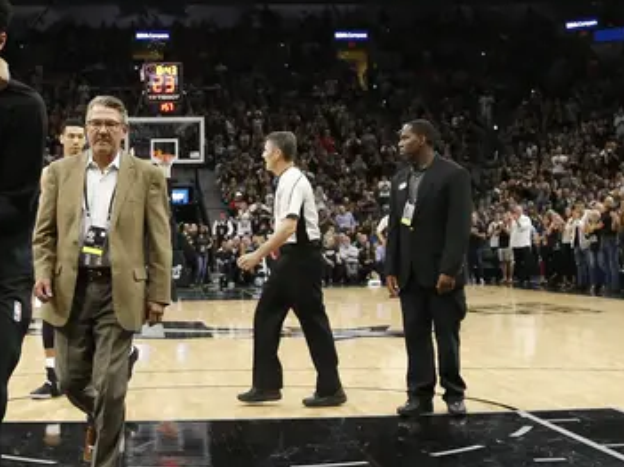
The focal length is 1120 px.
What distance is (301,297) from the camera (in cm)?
788

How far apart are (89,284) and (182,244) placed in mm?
18266

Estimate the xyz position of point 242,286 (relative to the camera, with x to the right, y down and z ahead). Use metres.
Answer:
(-1.50, 1.15, 24.16)

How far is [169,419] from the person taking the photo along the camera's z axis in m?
7.34

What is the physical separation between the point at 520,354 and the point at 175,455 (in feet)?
18.9

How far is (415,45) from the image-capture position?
38951 mm

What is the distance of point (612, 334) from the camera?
1309 centimetres

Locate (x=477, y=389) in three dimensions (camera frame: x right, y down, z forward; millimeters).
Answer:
(1245, 1187, 8793)

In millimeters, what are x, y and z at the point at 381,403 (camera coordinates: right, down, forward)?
(480, 1203, 8086)

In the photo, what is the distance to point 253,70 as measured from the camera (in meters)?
37.0

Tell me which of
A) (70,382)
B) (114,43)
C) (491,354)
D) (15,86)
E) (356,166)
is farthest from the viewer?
(114,43)

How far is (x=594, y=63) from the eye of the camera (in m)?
36.6

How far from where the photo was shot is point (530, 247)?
2341 cm

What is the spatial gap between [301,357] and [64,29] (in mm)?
28791

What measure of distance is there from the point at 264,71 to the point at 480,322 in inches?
910

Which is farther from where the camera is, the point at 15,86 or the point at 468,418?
the point at 468,418

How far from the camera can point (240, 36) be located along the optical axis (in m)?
38.3

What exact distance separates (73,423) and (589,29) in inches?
1297

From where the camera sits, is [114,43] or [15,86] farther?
[114,43]

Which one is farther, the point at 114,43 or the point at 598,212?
the point at 114,43

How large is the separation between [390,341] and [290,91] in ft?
80.8

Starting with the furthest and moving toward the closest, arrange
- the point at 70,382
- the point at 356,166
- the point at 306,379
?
the point at 356,166 > the point at 306,379 > the point at 70,382

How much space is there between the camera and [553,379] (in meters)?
9.42
